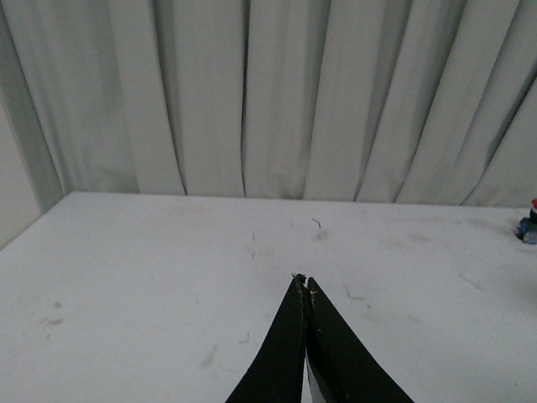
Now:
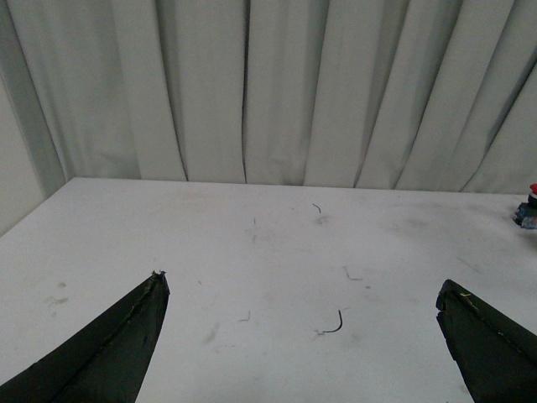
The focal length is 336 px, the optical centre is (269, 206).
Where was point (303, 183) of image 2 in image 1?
[303, 197]
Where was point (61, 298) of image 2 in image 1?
[56, 319]
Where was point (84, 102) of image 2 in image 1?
[82, 116]
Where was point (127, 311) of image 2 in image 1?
on the gripper
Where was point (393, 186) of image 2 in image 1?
[394, 200]
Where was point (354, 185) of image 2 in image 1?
[354, 199]
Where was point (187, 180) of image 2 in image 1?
[186, 194]
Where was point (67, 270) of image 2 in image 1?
[63, 289]
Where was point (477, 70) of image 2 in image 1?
[476, 85]
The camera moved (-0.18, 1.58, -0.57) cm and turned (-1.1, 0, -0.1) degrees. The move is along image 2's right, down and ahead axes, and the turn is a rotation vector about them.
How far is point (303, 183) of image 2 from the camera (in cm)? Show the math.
Match in image 1: (303, 197)
Lens distortion: small
With the camera's turn undone = (303, 197) rotated by (1.1, 0, 0.1) degrees = (303, 191)
Parallax in y = 191 - 183 = 8 px, too small to triangulate
Depth: about 69.5 cm
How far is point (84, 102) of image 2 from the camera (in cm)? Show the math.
Match in image 1: (82, 116)
Lens distortion: small
With the camera's turn undone = (82, 116) rotated by (1.1, 0, 0.1) degrees = (81, 109)
Parallax in y = 109 - 102 = 7 px, too small to triangulate
Depth: about 59.8 cm
